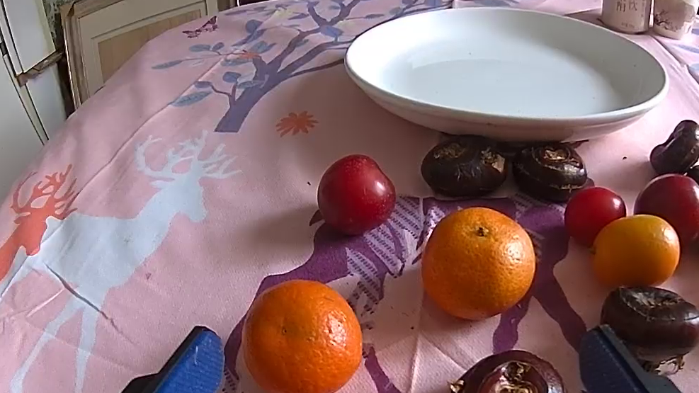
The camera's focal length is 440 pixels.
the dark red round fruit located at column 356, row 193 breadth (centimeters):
3.7
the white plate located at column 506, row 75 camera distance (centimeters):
34.5
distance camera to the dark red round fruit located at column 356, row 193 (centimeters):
20.6
